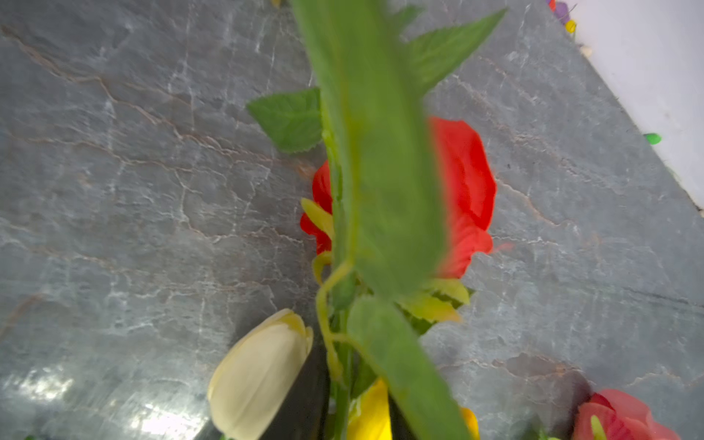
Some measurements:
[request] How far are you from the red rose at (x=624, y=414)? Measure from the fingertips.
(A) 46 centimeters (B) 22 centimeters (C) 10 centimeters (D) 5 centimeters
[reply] B
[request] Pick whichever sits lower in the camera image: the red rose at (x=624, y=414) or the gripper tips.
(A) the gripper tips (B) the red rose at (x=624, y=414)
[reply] B
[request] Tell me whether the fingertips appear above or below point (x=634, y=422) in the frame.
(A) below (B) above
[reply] B
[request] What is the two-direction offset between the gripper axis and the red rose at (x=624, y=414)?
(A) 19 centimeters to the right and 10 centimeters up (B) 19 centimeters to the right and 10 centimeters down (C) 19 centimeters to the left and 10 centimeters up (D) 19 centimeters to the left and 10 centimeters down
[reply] B
